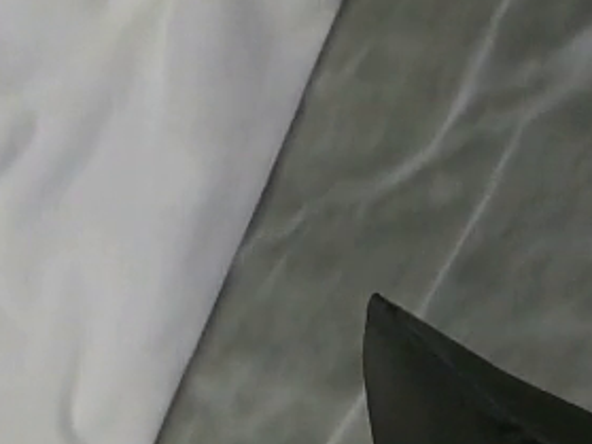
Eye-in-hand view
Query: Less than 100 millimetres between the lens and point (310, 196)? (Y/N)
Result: N
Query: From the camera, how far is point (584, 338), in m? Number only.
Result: 0.274
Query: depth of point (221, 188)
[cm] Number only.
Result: 26.2
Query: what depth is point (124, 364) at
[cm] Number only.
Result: 27.9
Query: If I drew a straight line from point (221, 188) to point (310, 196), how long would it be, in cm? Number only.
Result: 2.8
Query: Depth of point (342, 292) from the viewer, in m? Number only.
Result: 0.271
